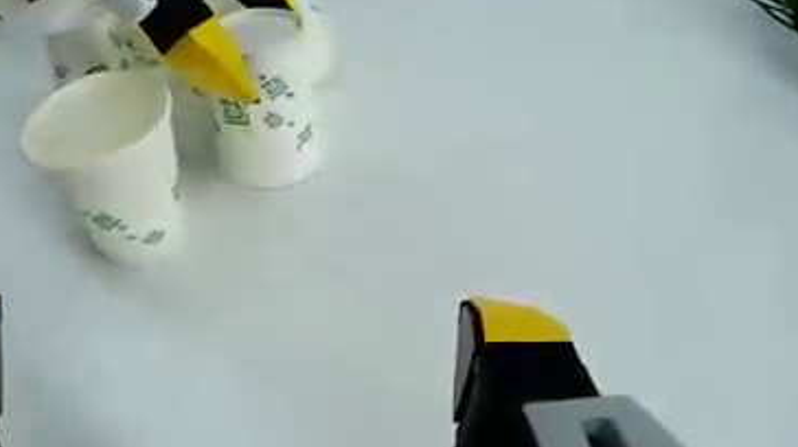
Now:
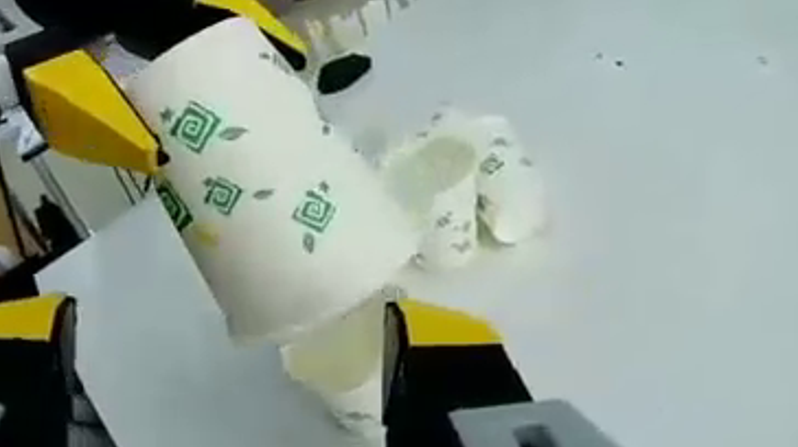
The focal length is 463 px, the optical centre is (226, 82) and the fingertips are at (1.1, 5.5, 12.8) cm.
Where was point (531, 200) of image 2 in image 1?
[326, 58]
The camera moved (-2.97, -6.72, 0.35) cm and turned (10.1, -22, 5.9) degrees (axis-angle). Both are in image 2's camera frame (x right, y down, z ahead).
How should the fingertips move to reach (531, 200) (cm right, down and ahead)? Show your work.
Same point in image 1: (326, 58)
Lens distortion: too large to triangulate
Depth ~ 27.3 cm
Right of the camera ~ 22.1 cm
Down from the camera ~ 8.6 cm
Offset = (right, down, depth) - fingertips = (22.1, 8.6, 27.3) - (1.1, 5.5, 12.8) = (21.0, 3.1, 14.5) cm
If I closed now, would that point be between the fingertips? no
